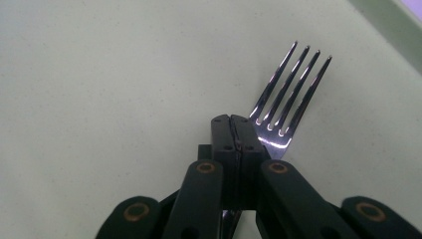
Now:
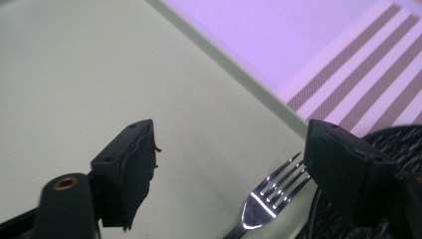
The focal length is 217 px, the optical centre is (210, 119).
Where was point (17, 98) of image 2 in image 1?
[12, 31]
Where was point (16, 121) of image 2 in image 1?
[16, 69]
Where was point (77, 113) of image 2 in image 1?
[98, 60]
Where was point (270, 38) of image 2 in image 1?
out of view
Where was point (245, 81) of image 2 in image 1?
[377, 18]
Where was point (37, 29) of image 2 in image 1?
out of view
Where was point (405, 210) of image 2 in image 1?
on the gripper
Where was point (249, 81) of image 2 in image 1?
[387, 18]
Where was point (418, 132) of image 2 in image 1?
out of view
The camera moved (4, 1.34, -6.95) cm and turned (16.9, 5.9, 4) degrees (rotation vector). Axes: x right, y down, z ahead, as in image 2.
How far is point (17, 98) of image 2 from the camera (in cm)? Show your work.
Same point in image 1: (12, 31)
Lens distortion: small
With the camera's turn undone = (12, 31) rotated by (-16.9, -5.9, -4) degrees = (-21, 109)
Shift in x = -21 - 17 = -38 px
Pixels from centre = -21 - 210 = -231 px
Depth = (focal length * move right - pixels from centre * move ahead) / shift = (217 * 4 - (-231) * (-6.95)) / (-38) = (868 - 1605.45) / (-38) = -737.45 / (-38) = 19.4 cm
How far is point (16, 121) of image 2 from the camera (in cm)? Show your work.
Same point in image 1: (16, 69)
Lens distortion: small
With the camera's turn undone = (16, 69) rotated by (-16.9, -5.9, -4) degrees = (-26, 148)
Shift in x = -26 - 16 = -42 px
Pixels from centre = -26 - 210 = -236 px
Depth = (focal length * move right - pixels from centre * move ahead) / shift = (217 * 4 - (-236) * (-6.95)) / (-42) = (868 - 1640.2) / (-42) = -772.2 / (-42) = 18.4 cm
